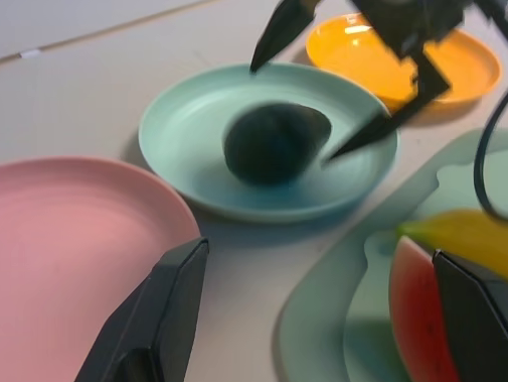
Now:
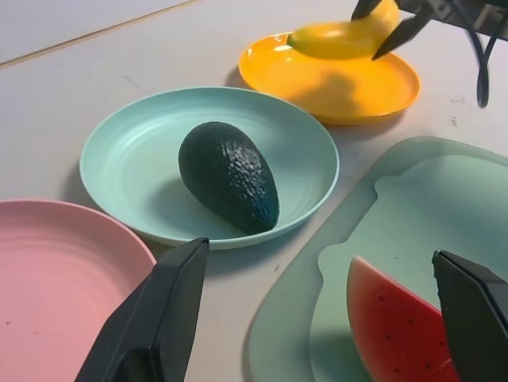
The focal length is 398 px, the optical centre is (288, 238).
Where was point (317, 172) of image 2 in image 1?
[375, 155]
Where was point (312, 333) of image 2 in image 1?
[349, 318]
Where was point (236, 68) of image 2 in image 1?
[304, 46]
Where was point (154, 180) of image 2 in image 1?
[208, 150]
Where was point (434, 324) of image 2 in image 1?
hidden
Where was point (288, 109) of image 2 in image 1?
[351, 88]
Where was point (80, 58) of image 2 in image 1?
[154, 32]
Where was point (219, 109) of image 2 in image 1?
[281, 85]
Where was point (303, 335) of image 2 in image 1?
[339, 320]
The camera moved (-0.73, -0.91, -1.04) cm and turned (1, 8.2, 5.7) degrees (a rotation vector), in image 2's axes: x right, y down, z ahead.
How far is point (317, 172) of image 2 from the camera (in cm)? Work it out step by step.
In image 1: (375, 155)
Lens distortion: small
Corrected for the turn = (375, 155) rotated by (-1, -8.2, -5.7) degrees = (309, 158)
Parallax in y = 158 - 172 = -14 px
Pixels from centre = 158 - 238 = -80 px
Depth = (focal length * move down - pixels from centre * move ahead) / parallax = (398 * (-0.91) - (-80) * (-1.04)) / (-14) = (-362.18 - 83.2) / (-14) = -445.38 / (-14) = 31.8 cm
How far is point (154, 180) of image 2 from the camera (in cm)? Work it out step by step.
In image 1: (208, 150)
Lens distortion: small
Corrected for the turn = (208, 150) rotated by (-1, -8.2, -5.7) degrees = (139, 165)
Parallax in x = 139 - 154 = -15 px
Pixels from centre = 139 - 288 = -149 px
Depth = (focal length * move right - pixels from centre * move ahead) / parallax = (398 * (-0.73) - (-149) * (-1.04)) / (-15) = (-290.54 - 154.96) / (-15) = -445.5 / (-15) = 29.7 cm
